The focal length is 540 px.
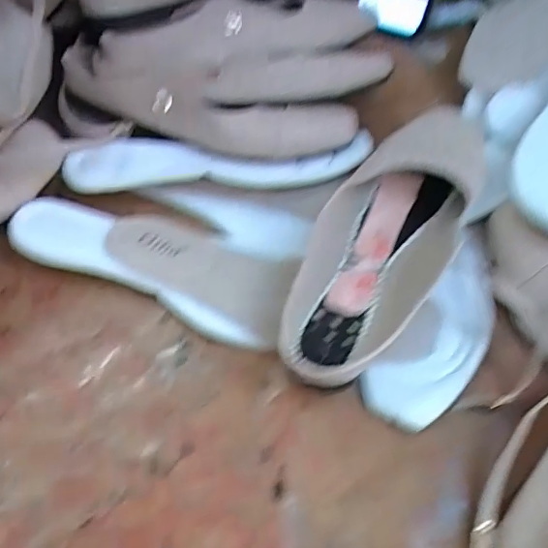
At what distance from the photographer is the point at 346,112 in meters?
0.457

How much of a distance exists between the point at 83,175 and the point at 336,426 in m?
0.294

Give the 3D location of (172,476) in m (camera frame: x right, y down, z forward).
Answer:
(-0.062, 0.124, 0.331)

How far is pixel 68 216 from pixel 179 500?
233mm

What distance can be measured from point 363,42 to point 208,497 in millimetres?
407

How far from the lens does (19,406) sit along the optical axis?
36.4 cm

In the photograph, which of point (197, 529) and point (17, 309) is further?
point (17, 309)

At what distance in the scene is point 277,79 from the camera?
438 millimetres

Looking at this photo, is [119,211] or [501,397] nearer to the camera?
[501,397]

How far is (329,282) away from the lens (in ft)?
1.232

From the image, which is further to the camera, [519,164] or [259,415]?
[519,164]

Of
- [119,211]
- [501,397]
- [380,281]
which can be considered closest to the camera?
[501,397]

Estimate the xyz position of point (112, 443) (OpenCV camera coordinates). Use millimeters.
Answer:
(-104, 110, 351)

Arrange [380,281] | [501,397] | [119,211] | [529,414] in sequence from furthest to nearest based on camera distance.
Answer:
1. [119,211]
2. [380,281]
3. [501,397]
4. [529,414]

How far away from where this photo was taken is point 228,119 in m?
0.442

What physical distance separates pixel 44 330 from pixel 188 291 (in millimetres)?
105

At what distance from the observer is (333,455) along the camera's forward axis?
13.15 inches

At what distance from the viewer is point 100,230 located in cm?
42.2

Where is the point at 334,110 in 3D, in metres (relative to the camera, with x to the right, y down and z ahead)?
(0.051, -0.138, 0.457)

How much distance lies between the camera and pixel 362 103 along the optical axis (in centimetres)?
47.7

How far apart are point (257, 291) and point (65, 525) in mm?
186

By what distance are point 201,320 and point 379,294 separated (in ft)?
0.408

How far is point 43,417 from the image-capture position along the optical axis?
363mm
